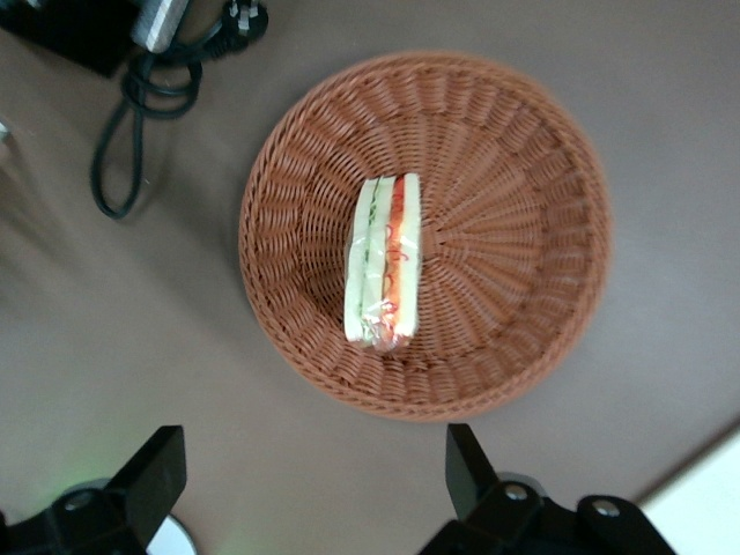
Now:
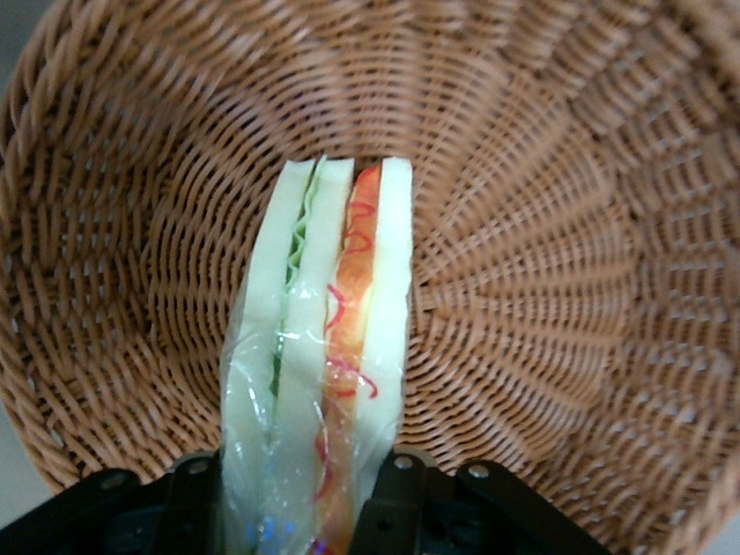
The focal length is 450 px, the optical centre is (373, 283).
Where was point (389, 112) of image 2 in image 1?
[414, 151]
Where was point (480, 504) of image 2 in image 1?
on the gripper
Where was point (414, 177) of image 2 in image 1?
[427, 181]
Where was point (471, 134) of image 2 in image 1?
[453, 158]
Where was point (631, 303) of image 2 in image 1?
[541, 232]
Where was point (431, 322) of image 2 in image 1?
[443, 248]
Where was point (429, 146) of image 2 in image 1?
[434, 165]
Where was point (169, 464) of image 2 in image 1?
on the gripper
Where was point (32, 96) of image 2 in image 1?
[269, 160]
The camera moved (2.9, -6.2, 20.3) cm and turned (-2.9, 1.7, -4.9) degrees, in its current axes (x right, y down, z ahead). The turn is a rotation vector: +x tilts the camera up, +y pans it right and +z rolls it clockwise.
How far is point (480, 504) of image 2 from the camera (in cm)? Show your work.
Same point in image 1: it moves with the camera, so can't triangulate
Estimated depth ~ 10.3 cm
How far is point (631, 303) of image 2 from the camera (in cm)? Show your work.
Same point in image 1: (541, 232)
Lens distortion: small
Corrected for the turn = (541, 232) rotated by (2.9, -1.7, 4.9) degrees = (532, 223)
Shift in x = 532 - 631 = -99 px
Pixels from centre = 532 - 373 = 159 px
Depth = (focal length * move right - pixels from centre * move ahead) / shift = (450 * 2.9 - 159 * 20.3) / (-99) = (1305 - 3227.7) / (-99) = -1922.7 / (-99) = 19.4 cm
